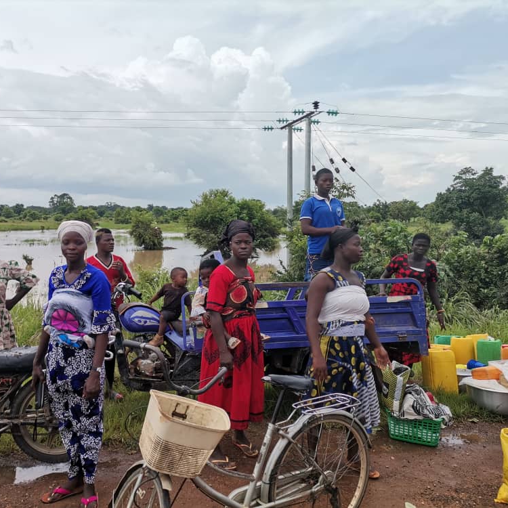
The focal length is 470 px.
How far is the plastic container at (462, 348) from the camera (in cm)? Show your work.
Endpoints: (462, 336), (462, 364)
True span ~ 31.8 cm
Span in the image = 364 - 336 = 28 px
Distance = focal length * true span / span in the image = 470 * 31.8 / 28 = 533.8 cm
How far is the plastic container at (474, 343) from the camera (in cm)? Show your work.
Endpoints: (477, 333), (477, 359)
True span ~ 30.9 cm
Span in the image = 359 - 333 = 26 px
Distance = focal length * true span / span in the image = 470 * 30.9 / 26 = 558.6 cm
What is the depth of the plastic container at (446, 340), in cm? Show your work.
Endpoints: (435, 335), (457, 336)
True span ~ 27.6 cm
Span in the image = sqrt((457 - 435)**2 + (336 - 335)**2) = 22 px
Distance = focal length * true span / span in the image = 470 * 27.6 / 22 = 589.6 cm
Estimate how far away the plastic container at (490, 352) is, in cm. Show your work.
Endpoints: (488, 337), (488, 364)
True span ~ 29.1 cm
Span in the image = 364 - 337 = 27 px
Distance = focal length * true span / span in the image = 470 * 29.1 / 27 = 506.6 cm
